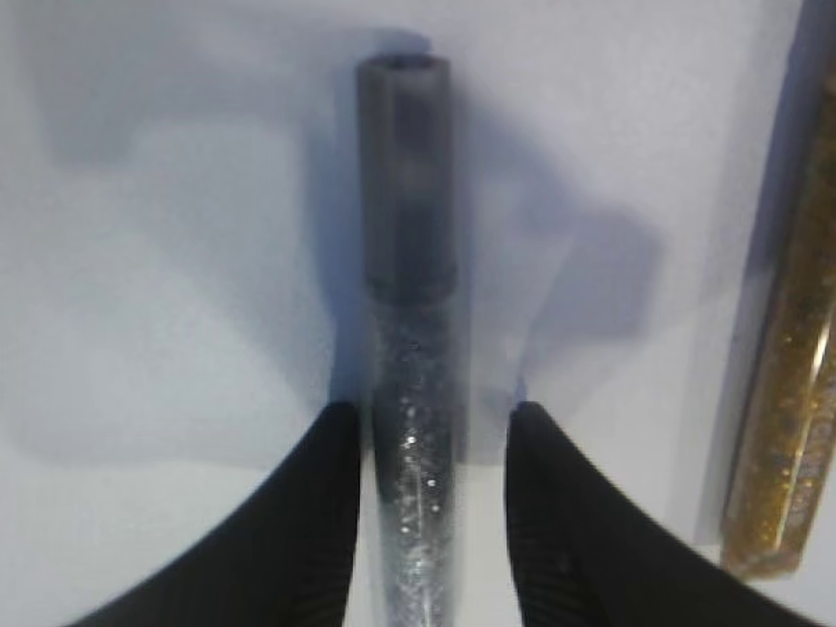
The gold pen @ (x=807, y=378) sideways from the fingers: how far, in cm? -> right: 6.0
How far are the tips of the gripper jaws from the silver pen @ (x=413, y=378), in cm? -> 2.4
